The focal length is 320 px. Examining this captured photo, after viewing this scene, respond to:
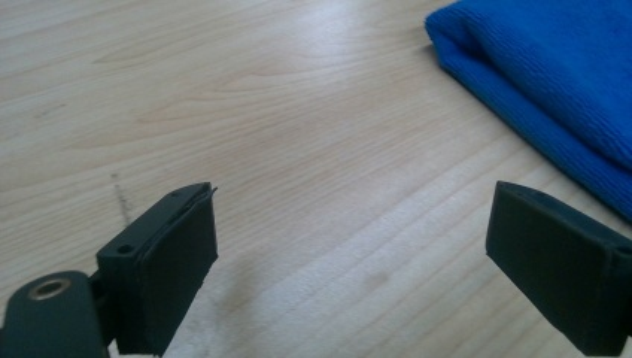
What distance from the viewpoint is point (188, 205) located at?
82 mm

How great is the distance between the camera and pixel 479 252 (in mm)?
128

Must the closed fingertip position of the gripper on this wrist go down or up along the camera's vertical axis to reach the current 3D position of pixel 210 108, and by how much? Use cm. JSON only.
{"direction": "up", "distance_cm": 4.2}

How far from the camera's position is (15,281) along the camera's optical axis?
0.118 meters

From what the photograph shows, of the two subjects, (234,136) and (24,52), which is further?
(24,52)

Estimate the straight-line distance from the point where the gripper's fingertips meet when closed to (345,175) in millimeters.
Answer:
33

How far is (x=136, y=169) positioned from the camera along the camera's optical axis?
0.471ft

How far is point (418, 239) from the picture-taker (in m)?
0.130

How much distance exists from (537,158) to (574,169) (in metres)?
0.015

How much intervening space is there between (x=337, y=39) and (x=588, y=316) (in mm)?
176

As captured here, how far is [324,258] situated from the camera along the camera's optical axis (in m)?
0.125

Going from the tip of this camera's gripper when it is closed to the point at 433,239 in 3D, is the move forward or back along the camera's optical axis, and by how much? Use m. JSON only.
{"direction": "forward", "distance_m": 0.018}

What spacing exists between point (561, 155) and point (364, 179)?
89 mm

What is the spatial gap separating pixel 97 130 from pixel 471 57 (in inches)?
7.63

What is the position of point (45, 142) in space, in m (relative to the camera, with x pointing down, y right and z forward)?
(-0.017, -0.126, 0.150)

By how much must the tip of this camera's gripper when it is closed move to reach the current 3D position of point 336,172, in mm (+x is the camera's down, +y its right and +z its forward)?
(-9, -1, 33)

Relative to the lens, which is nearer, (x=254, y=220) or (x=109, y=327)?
(x=109, y=327)

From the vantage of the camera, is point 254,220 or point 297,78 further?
point 297,78

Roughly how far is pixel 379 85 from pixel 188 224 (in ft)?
0.431

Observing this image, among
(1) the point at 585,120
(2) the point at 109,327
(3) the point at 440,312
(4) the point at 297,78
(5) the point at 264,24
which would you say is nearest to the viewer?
(2) the point at 109,327

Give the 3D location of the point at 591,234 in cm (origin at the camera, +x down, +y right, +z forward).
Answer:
(1.1, 5.5, 6.4)

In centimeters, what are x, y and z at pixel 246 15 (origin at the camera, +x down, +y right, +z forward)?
(-10.3, -4.3, 20.4)

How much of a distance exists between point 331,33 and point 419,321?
16.4cm

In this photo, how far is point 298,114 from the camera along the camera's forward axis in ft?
0.534

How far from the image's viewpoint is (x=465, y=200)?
140 millimetres

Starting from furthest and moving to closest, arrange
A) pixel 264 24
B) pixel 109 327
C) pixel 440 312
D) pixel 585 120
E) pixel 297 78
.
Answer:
pixel 264 24 → pixel 297 78 → pixel 585 120 → pixel 440 312 → pixel 109 327

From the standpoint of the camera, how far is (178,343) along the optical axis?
0.357 ft
